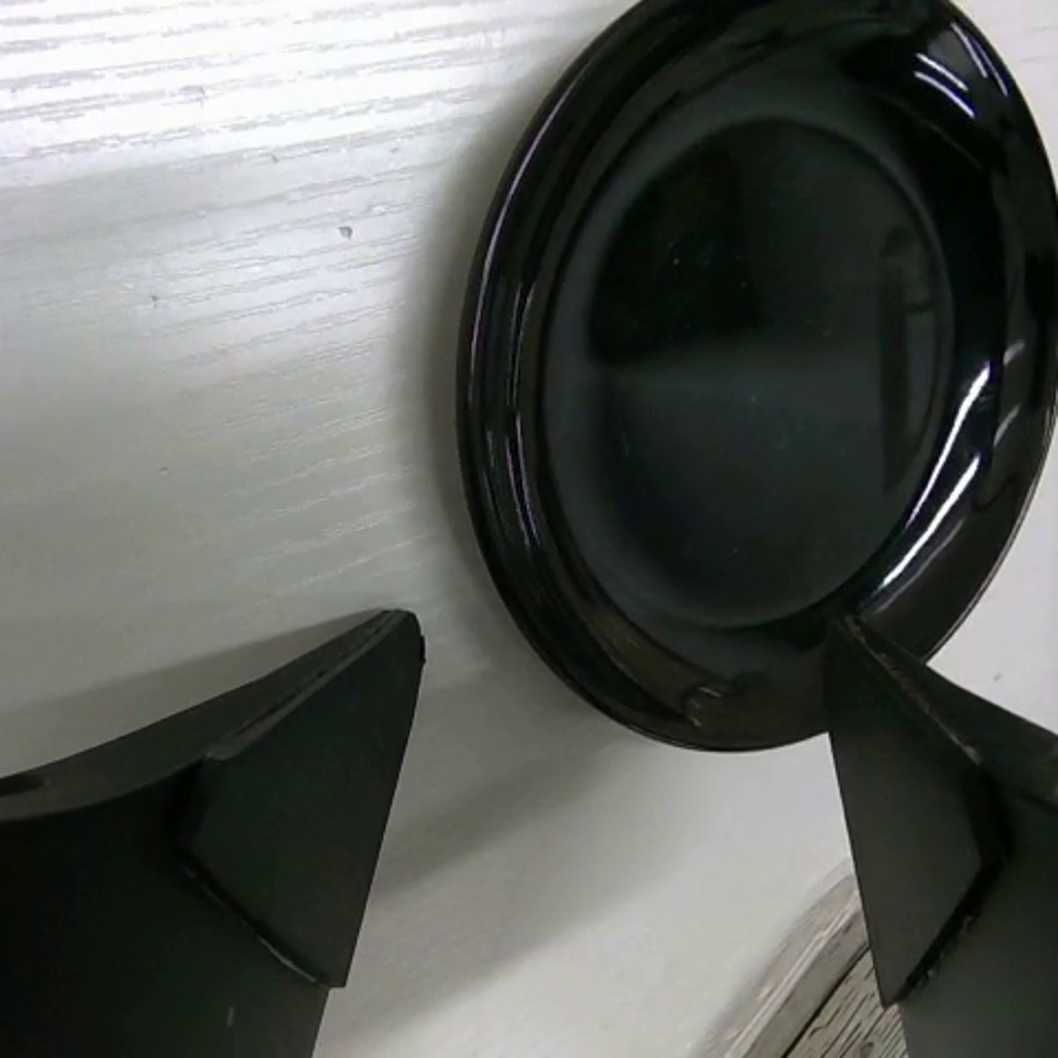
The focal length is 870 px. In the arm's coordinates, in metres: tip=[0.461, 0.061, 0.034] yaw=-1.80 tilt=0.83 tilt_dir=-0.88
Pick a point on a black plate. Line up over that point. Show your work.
Black plate: at (763, 329)
Where the gripper would land: (597, 624)
Offset right in the image ≈ 0.043 m
Offset up in the image ≈ 0.051 m
Image right, in the arm's axes = (cos(yaw), sin(yaw)) = (cos(-1.80), sin(-1.80)) = (-0.227, -0.974)
Image up, in the arm's axes = (-sin(yaw), cos(yaw)) = (0.974, -0.227)
Move = offset right × image right + offset up × image up = 0.043 × (-0.227, -0.974) + 0.051 × (0.974, -0.227) = (0.040, -0.053) m
New position = tip + move = (0.461, 0.061) + (0.040, -0.053) = (0.501, 0.008) m
Length of the move = √(0.040² + (-0.053)²) = 0.066 m
Lined up before moving (within 0.02 m)? 0.066 ≥ 0.02, so no
